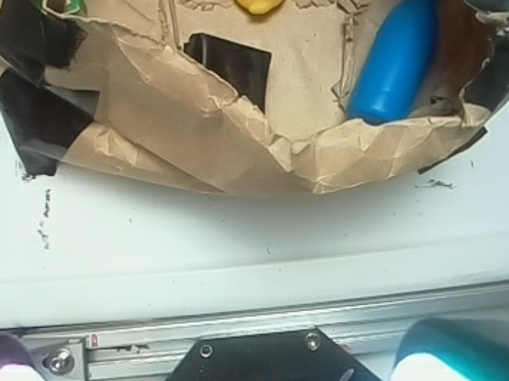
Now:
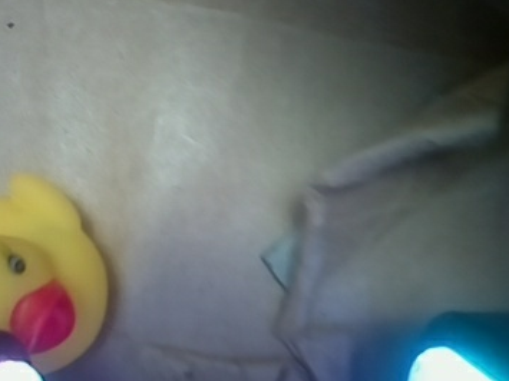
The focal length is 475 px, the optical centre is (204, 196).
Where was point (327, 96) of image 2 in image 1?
out of view
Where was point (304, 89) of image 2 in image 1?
out of view
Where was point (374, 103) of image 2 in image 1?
out of view
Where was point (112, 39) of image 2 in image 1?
out of view
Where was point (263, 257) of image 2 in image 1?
out of view
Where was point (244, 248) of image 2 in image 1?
out of view
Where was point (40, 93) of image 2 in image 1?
out of view
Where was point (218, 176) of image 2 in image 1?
out of view
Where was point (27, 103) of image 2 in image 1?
out of view
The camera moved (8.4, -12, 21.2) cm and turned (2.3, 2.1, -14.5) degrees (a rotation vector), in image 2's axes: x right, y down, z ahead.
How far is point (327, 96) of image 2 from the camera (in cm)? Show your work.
Match in image 1: out of view, so can't triangulate
Depth ≈ 8.8 cm
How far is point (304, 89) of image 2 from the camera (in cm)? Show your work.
Match in image 1: out of view, so can't triangulate
Depth ≈ 8.8 cm
